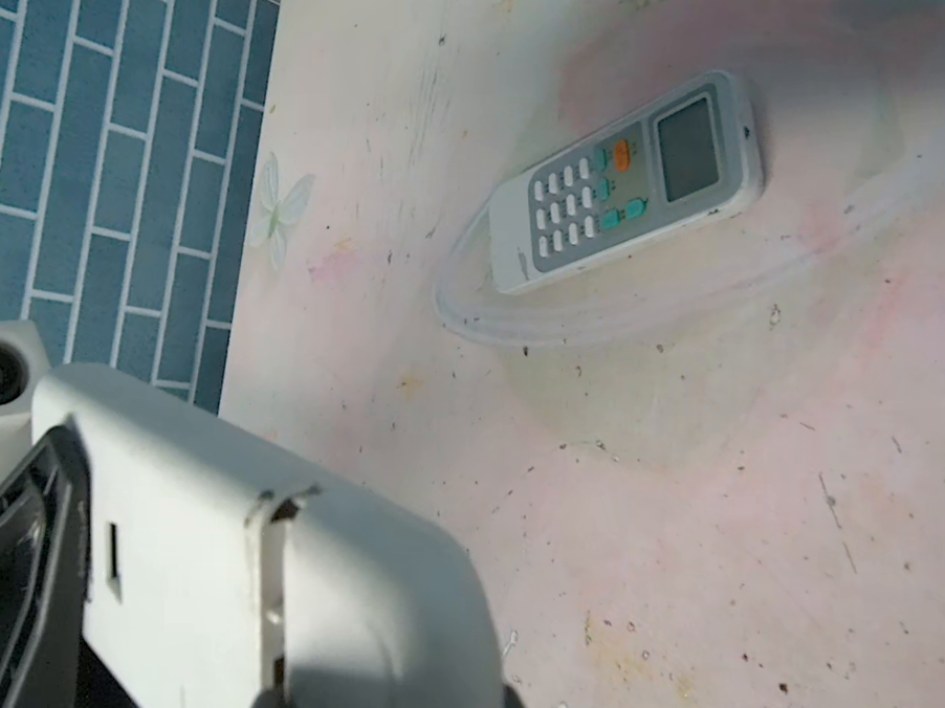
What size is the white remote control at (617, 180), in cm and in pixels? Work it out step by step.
Physical size: about 13.2 cm
Opposite edges: (490, 227), (754, 131)
Size in the image = sqrt((754 - 490)^2 + (227 - 131)^2) = 281 px
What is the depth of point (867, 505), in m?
0.23
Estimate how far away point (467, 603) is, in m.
0.08
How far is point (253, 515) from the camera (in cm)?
9.1
